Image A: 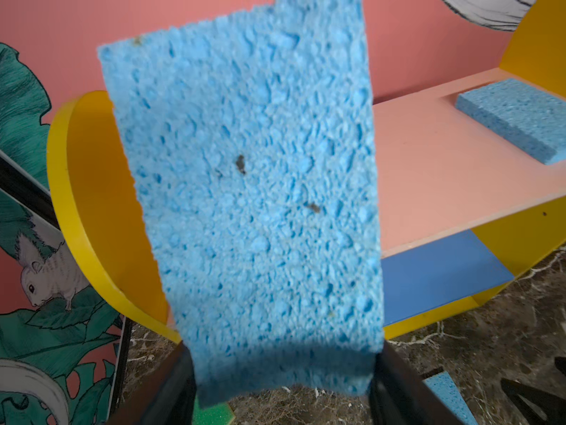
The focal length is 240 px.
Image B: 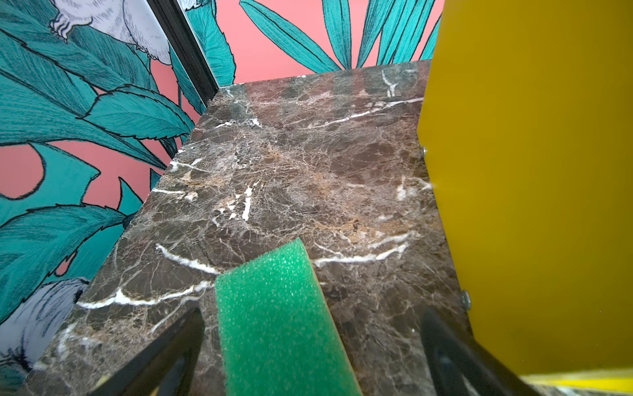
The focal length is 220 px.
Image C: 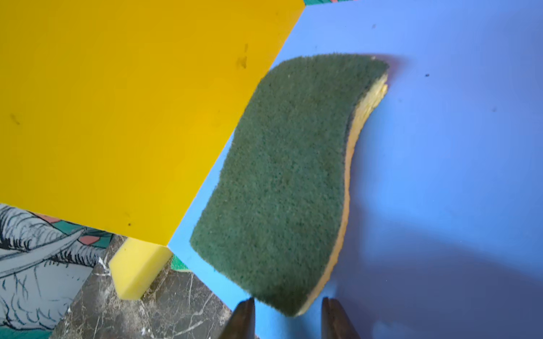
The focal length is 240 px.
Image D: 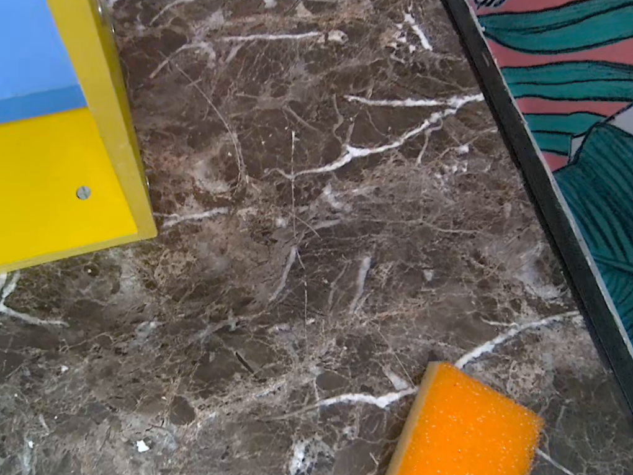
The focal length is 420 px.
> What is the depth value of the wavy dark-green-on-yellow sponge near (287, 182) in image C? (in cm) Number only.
10.6
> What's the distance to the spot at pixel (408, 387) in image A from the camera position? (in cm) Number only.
6.5
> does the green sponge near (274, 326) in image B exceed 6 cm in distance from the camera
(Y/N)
Y
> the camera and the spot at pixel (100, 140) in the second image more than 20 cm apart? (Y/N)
Y
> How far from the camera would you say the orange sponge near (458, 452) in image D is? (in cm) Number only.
25.8
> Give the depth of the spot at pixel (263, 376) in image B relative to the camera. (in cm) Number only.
12.2
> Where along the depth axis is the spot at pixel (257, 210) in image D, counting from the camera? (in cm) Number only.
30.5
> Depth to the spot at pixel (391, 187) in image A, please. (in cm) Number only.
24.5
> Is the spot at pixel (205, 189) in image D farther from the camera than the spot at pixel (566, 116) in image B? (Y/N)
Y
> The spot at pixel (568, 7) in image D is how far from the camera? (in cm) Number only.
40.0
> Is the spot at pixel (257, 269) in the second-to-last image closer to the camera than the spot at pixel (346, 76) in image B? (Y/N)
Y
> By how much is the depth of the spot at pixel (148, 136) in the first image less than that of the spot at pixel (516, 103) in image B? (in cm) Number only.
3.1
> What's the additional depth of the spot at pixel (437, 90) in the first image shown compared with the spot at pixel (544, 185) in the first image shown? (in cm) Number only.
11.3
